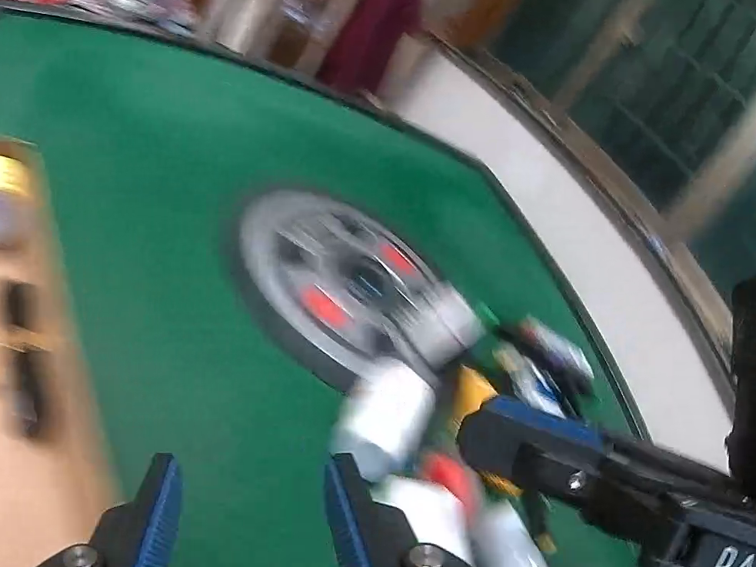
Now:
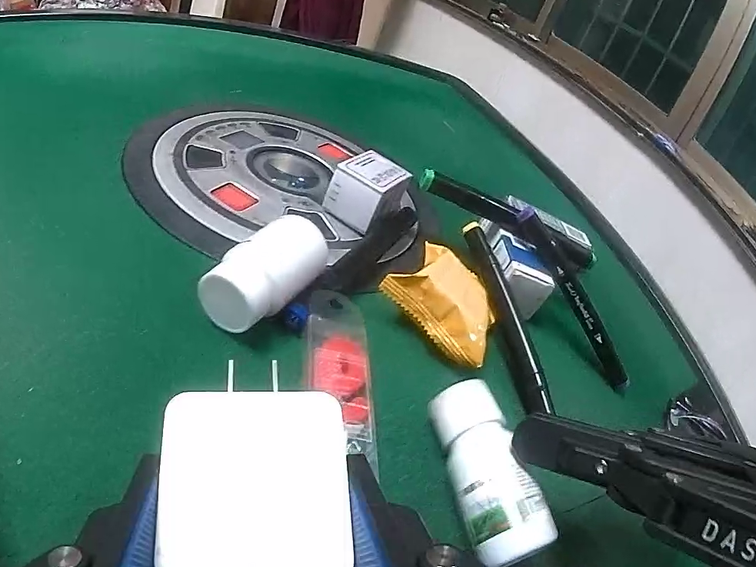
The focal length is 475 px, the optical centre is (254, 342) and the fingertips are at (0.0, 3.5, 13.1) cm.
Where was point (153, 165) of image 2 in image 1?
[248, 254]
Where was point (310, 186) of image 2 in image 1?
[380, 298]
